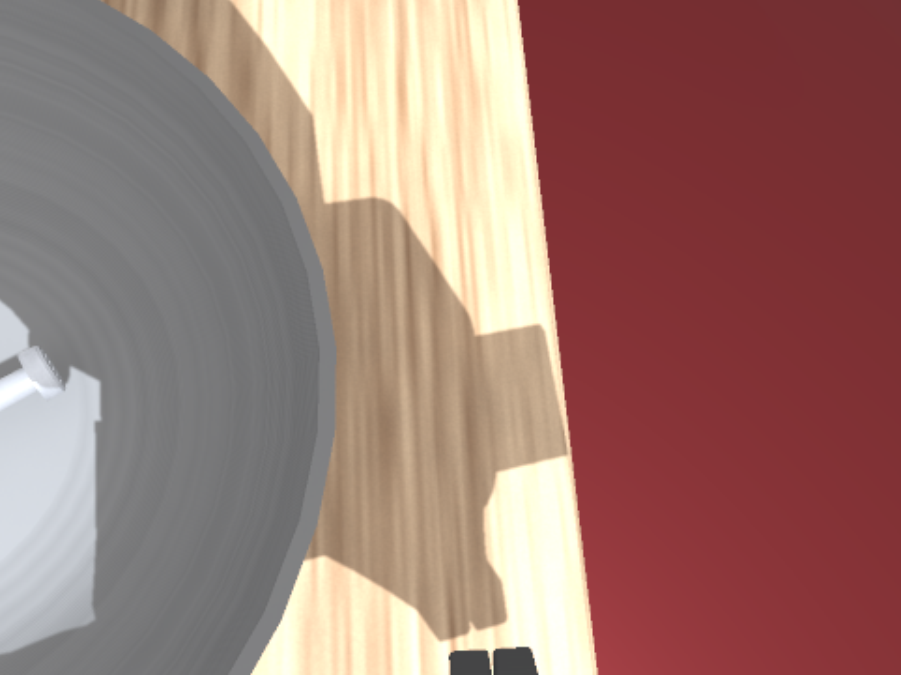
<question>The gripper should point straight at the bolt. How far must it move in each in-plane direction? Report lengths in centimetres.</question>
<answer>9.8 left, then 5.8 up</answer>
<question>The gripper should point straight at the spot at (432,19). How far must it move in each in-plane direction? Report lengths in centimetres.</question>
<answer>1.1 left, then 15.4 up</answer>
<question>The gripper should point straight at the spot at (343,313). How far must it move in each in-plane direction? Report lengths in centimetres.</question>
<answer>3.4 left, then 7.0 up</answer>
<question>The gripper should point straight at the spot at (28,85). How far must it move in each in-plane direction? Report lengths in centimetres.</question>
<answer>9.9 left, then 12.2 up</answer>
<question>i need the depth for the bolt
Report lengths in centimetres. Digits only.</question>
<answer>14.9</answer>
